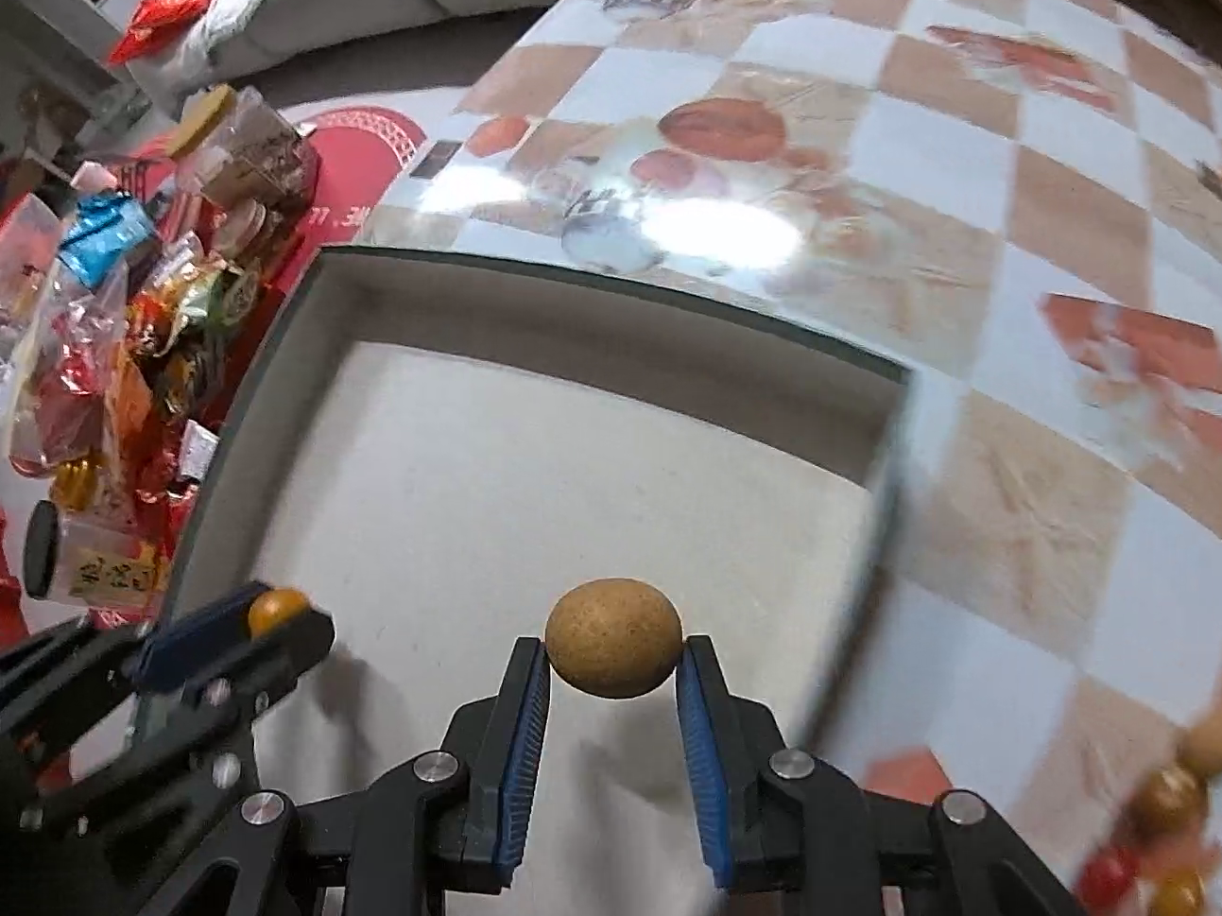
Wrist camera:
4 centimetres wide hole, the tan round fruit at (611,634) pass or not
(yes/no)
Yes
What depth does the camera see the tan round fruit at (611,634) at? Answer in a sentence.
I'd say 10.8 centimetres.
